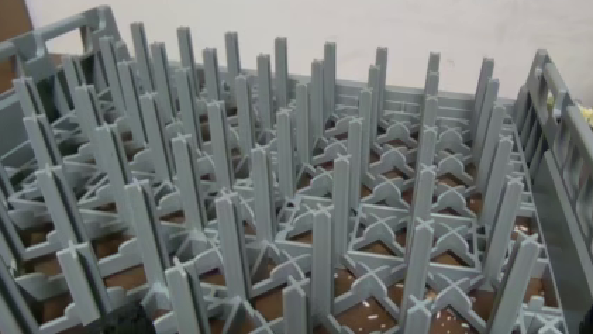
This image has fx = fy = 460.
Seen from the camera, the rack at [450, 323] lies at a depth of 0.275 meters.
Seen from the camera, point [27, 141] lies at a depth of 0.460 meters.
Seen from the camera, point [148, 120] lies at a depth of 0.399 meters.
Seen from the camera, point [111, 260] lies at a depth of 0.323 meters.
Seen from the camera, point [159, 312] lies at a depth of 0.287 meters.
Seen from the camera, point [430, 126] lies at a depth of 0.464 meters.
